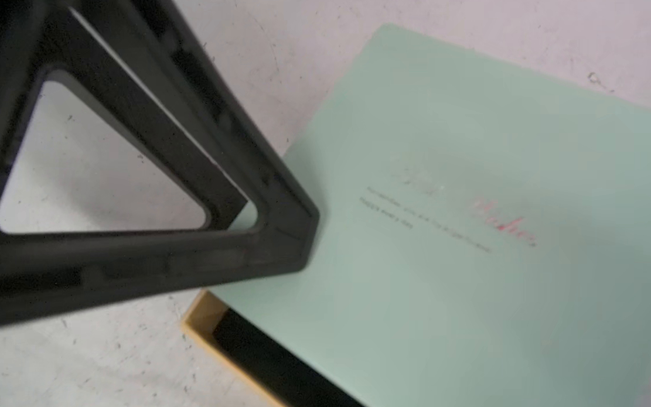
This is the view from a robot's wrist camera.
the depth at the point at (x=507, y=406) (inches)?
3.1

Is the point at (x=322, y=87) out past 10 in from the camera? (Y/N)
N.

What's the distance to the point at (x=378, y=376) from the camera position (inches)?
3.4

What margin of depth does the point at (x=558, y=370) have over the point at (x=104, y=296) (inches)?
0.8

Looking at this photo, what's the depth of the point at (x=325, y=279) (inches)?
3.9

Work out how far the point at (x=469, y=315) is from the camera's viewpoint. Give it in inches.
3.5

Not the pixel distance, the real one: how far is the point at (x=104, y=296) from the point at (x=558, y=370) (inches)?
3.5

